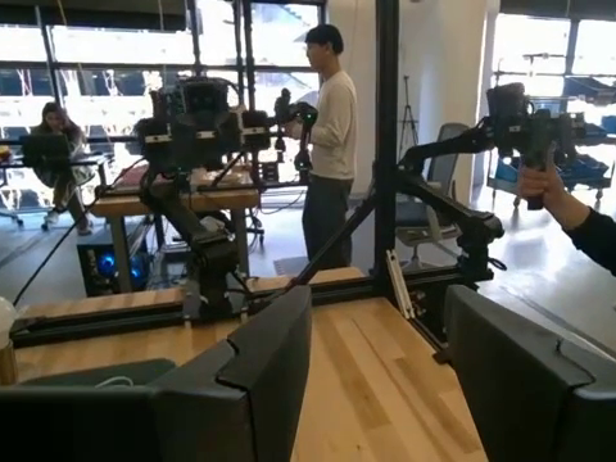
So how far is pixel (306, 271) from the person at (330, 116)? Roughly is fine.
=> Around 1.49 meters
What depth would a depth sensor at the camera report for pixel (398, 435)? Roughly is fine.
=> Around 0.53 meters
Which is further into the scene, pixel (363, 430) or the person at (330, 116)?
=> The person at (330, 116)
